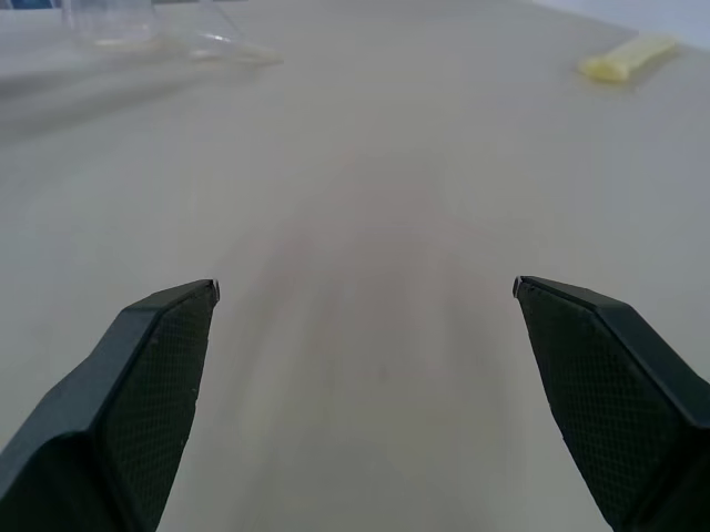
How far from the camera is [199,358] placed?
0.289 feet

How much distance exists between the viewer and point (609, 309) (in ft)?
0.240

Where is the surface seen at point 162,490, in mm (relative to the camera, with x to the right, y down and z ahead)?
(-30, 36, 69)

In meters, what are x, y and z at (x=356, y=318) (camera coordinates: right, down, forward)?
(0.003, 0.020, 0.171)

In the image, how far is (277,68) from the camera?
39.7 cm

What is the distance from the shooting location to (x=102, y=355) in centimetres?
6.4

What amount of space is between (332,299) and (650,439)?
0.128 m

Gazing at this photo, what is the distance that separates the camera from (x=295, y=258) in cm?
19.6

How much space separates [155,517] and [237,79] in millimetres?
369

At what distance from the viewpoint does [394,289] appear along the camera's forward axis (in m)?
0.184

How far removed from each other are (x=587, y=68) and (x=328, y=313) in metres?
0.426

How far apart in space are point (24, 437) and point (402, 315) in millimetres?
134

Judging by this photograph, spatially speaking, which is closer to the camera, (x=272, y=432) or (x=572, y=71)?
(x=272, y=432)

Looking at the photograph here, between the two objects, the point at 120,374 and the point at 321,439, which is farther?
the point at 321,439

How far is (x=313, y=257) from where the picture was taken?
0.648 feet

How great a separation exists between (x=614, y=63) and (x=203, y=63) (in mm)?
401

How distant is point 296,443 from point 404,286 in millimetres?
84

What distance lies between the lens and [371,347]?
0.527 feet

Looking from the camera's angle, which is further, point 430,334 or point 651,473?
point 430,334

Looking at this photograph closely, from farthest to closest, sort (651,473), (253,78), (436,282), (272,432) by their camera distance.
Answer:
(253,78) > (436,282) > (272,432) > (651,473)

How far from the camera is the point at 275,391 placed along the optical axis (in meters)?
0.142

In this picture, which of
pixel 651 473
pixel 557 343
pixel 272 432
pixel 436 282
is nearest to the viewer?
pixel 651 473

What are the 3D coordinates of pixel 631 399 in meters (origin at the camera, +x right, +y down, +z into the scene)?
(0.042, 0.020, 0.064)
